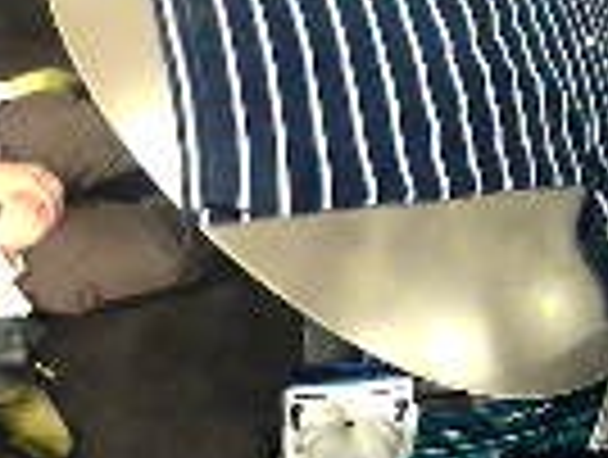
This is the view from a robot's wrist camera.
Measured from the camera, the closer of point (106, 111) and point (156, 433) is point (106, 111).
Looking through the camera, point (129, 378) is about 1.066 m away.
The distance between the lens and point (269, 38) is 0.239 m.
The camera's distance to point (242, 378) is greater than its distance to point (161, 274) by 0.625 m.
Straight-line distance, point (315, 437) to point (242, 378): 0.865 m.
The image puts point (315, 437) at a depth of 0.320 m.
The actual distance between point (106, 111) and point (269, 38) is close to 0.138 m.
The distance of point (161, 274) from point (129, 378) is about 0.860 m.
